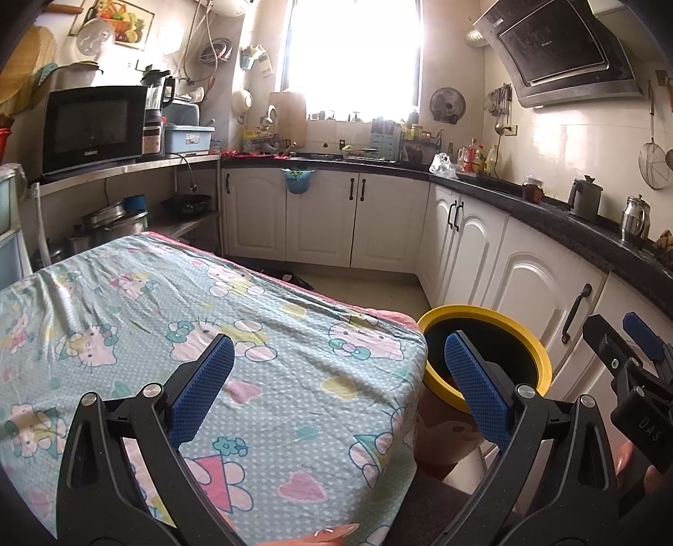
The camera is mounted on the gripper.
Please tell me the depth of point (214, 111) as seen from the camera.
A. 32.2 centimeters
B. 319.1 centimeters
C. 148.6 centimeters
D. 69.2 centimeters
C

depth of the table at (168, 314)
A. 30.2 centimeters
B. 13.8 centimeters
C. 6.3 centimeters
A

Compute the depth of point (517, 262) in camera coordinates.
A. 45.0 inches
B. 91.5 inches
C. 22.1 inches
C

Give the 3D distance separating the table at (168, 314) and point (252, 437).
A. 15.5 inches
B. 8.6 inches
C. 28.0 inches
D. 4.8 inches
B

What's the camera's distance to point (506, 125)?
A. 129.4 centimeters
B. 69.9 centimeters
A

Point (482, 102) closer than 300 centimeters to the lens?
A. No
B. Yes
B

